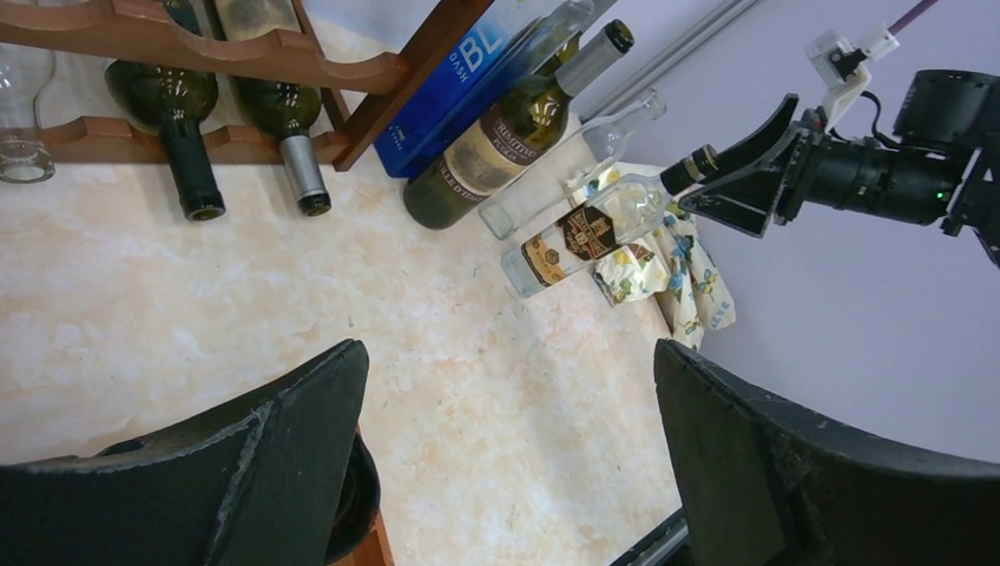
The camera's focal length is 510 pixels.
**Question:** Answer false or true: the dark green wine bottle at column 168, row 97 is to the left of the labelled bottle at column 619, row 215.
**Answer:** true

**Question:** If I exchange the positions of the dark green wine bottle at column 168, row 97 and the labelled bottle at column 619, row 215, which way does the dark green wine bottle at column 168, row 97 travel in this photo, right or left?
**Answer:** right

